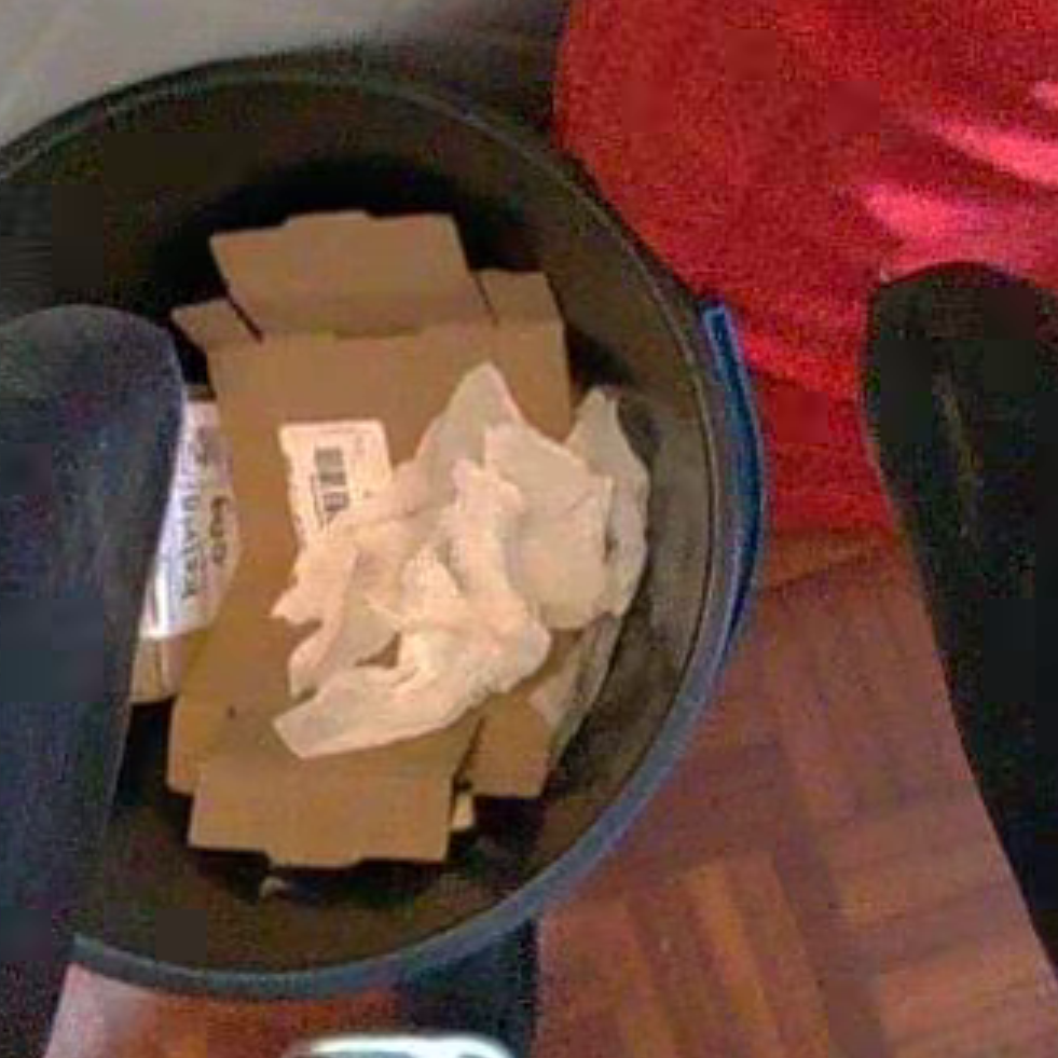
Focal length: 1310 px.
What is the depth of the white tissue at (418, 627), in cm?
50.6
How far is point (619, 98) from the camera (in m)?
0.358
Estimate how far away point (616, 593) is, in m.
0.511
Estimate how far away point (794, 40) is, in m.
0.266
